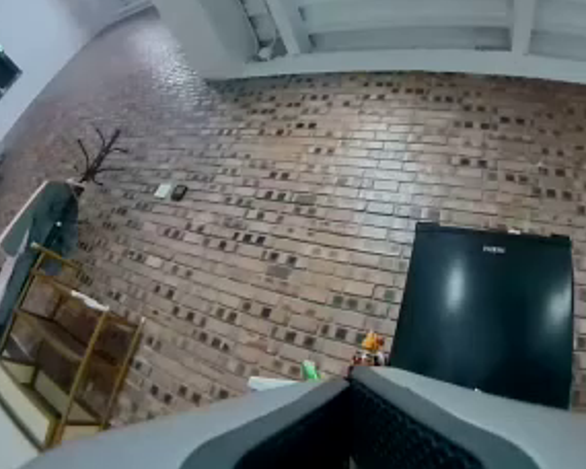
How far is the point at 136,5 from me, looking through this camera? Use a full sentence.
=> The distance between the camera and the point at 136,5 comes out to 501 cm.
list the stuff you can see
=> A brick wall, a shiny black box-shaped unit, a gold-framed shelf, a dark branching object, small light and dark items on the wall, small orange and green items, and white beams at the top.
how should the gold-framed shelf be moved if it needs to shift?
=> Clear off anything resting on it first, then lift it by the frame rather than dragging it.
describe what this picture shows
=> A tilted wide-angle view of a room with a tan and brown brick wall, a glossy black box-shaped unit at right, a gold-framed shelf at left, and part of the gripper along the bottom edge.
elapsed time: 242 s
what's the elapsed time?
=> 242 s
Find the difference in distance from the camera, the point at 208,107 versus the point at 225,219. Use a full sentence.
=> Compared with the point at 225,219, the point at 208,107 is farther from the lens by 58 cm.
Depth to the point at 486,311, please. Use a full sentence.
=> From the lens, the point at 486,311 is about 60 cm away.
